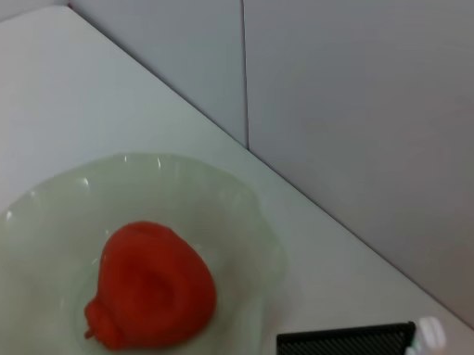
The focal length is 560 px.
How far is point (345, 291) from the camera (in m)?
0.427
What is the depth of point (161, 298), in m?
0.370
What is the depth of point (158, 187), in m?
0.458
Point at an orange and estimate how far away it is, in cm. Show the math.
Position in the image: (149, 299)
Edge pixels: (98, 275), (214, 311)
Size in the image = √((214 - 98)² + (311 - 275)²) = 121 px
Physical size ≈ 8.4 cm
Depth = focal length × physical size / size in the image = 560 × 8.4 / 121 = 38.9 cm
